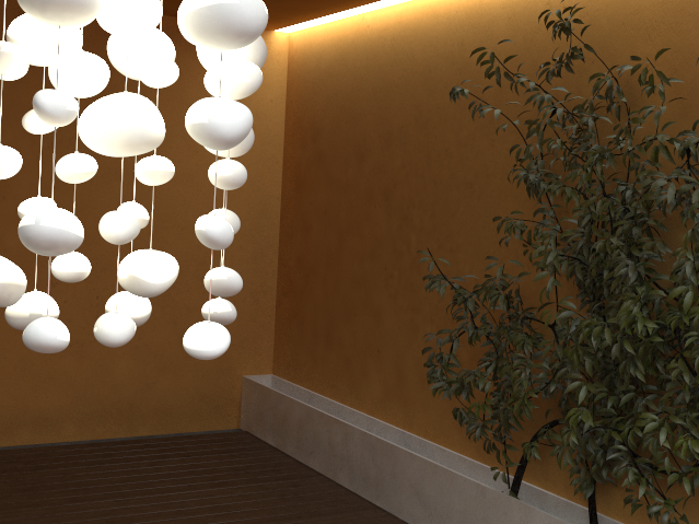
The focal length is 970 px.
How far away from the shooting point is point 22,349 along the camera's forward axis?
21.1ft

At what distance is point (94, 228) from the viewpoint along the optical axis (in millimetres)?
6621

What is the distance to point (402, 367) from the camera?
5927mm

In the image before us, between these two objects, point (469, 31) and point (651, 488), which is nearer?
point (651, 488)

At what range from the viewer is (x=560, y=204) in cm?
477

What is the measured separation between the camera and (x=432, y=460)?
562cm

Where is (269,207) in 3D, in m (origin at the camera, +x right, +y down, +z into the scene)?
(-0.60, -0.41, 7.30)

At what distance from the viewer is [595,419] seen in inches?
180

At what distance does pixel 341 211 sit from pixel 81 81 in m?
4.76

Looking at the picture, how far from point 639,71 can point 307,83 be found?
3.12 metres

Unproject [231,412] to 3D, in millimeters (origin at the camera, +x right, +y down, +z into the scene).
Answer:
(-888, 1130, 7282)

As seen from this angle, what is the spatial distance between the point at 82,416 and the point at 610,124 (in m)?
4.13

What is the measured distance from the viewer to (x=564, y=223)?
15.5ft

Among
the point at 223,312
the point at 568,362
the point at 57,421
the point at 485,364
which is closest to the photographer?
the point at 223,312

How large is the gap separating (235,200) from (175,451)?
1862 millimetres

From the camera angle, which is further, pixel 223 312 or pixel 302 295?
pixel 302 295

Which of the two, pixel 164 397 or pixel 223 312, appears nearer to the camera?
pixel 223 312

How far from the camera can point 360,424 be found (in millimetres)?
6292

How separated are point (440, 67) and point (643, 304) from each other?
85.1 inches

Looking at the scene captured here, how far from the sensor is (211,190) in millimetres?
7046

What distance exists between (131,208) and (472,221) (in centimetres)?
344

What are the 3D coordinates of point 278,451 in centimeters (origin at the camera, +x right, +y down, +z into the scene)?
(-49, 130, 672)

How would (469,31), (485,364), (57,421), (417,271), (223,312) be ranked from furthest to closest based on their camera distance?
(57,421)
(417,271)
(469,31)
(485,364)
(223,312)
